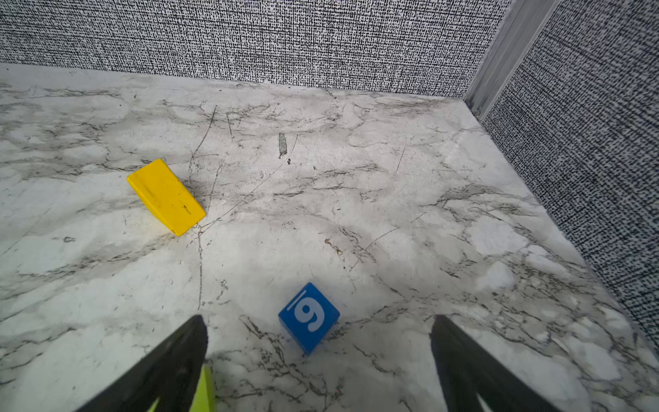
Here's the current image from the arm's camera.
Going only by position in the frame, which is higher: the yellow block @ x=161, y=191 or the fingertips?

In the frame, the yellow block @ x=161, y=191 appears higher than the fingertips.

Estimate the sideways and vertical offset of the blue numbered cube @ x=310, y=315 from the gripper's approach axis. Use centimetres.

Left: 1 centimetre, down: 4 centimetres.

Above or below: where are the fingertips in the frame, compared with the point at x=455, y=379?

In the frame, the fingertips are above the point at x=455, y=379.

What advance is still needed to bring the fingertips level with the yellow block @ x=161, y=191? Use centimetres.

11 centimetres.

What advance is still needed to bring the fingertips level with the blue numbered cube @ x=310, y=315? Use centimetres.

4 centimetres.

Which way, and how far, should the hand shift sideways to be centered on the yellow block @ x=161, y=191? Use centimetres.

Left: 13 centimetres.

